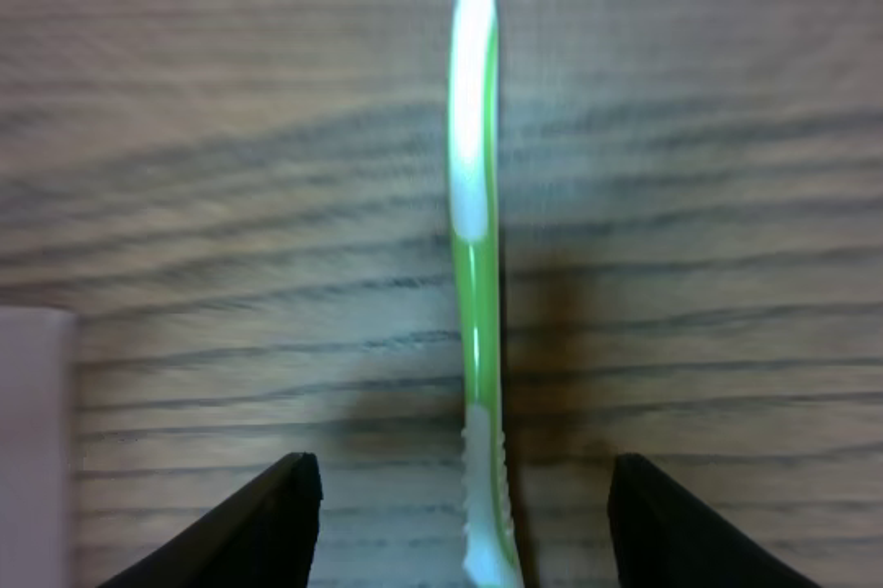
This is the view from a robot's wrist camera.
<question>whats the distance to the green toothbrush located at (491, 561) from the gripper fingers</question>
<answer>~2.9 centimeters</answer>
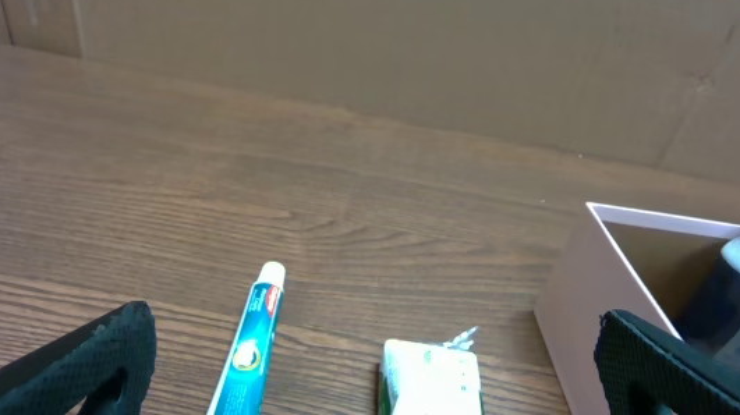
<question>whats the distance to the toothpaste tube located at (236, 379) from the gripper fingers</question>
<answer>~18.4 centimeters</answer>
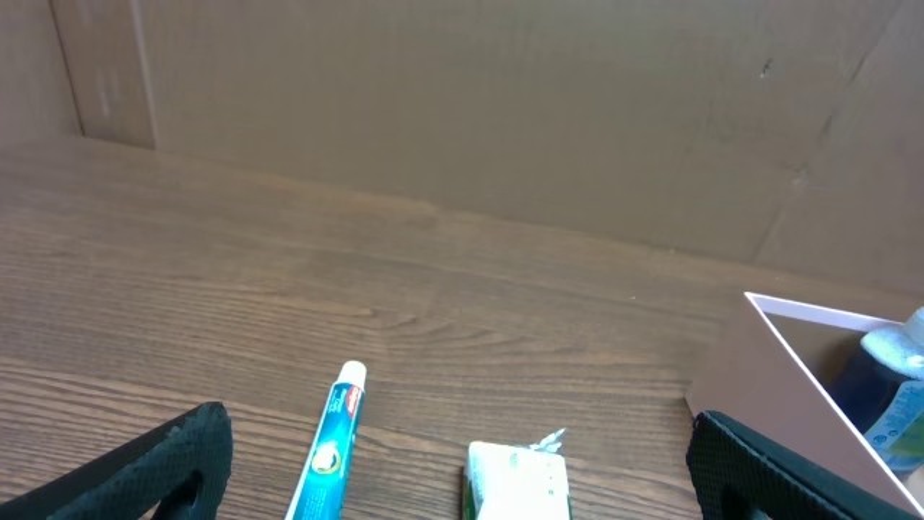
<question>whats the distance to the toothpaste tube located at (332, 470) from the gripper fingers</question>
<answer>~18.5 centimeters</answer>
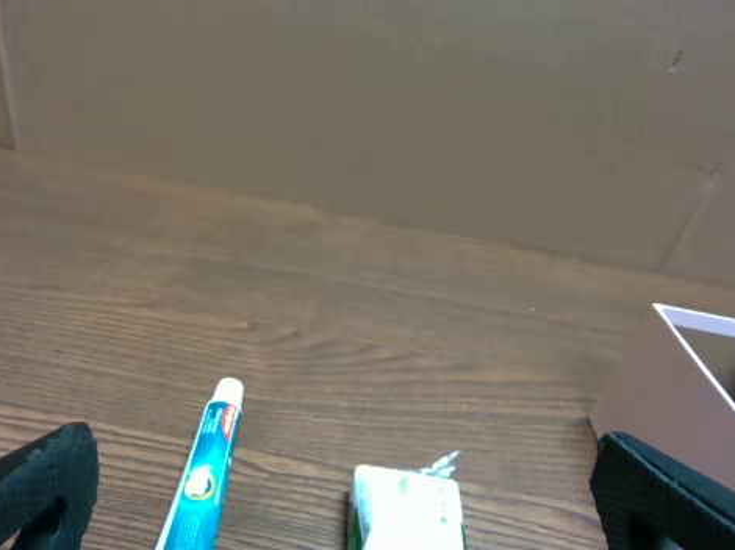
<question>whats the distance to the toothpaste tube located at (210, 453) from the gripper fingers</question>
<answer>~19.8 centimeters</answer>
